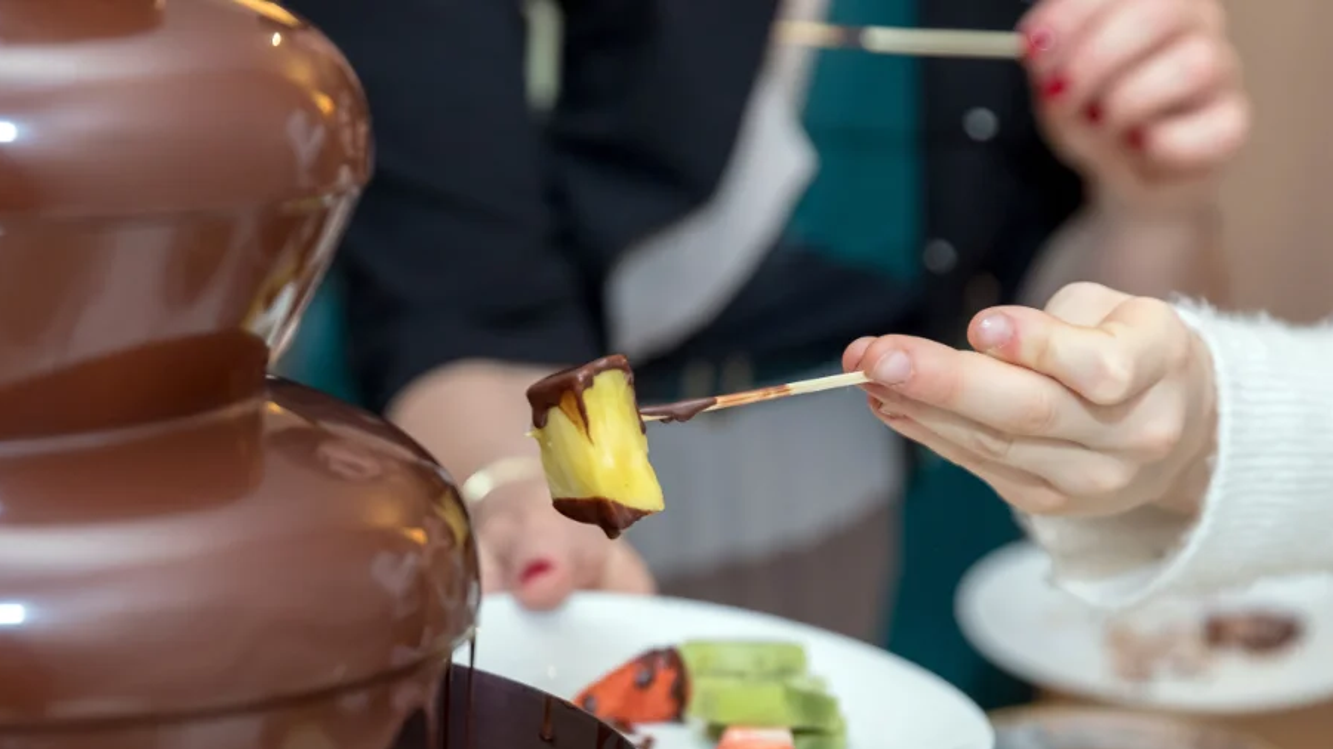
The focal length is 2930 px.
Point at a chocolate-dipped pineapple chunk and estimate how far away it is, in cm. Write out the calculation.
Position in the image: (594, 444)
Edge pixels: (573, 367), (618, 536)
Apparent span = sqrt((618 - 573)^2 + (536 - 367)^2) = 175 px
Real span: about 4.2 cm
Depth = focal length * real span / apparent span = 2930 * 4.2 / 175 = 70.3 cm
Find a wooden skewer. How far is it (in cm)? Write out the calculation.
Position in the image: (904, 39)
Edge pixels: (773, 33), (1024, 46)
Apparent span = sqrt((1024 - 773)^2 + (46 - 33)^2) = 251 px
Real span: about 10.2 cm
Depth = focal length * real span / apparent span = 2930 * 10.2 / 251 = 119.1 cm
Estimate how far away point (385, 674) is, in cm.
62.4
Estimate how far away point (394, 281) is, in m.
1.153
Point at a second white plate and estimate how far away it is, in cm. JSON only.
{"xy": [1225, 678], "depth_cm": 138.1}
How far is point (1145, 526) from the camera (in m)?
0.872
